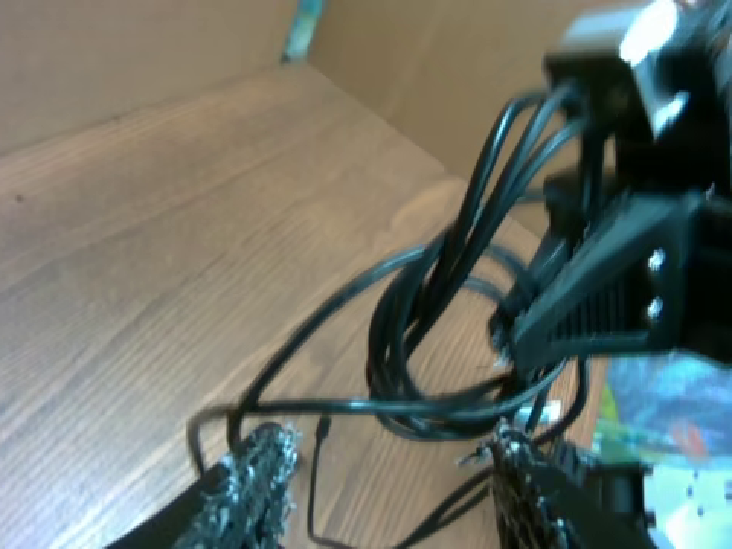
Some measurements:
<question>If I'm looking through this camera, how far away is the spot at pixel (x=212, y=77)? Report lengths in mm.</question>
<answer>824 millimeters</answer>
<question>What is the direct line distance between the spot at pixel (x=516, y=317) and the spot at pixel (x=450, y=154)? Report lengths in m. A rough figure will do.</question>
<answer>0.83 meters</answer>
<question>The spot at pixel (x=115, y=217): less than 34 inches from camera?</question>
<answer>yep</answer>
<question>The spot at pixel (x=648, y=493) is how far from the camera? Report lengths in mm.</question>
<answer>418 millimeters</answer>
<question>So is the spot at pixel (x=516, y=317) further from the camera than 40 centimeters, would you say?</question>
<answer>nope</answer>
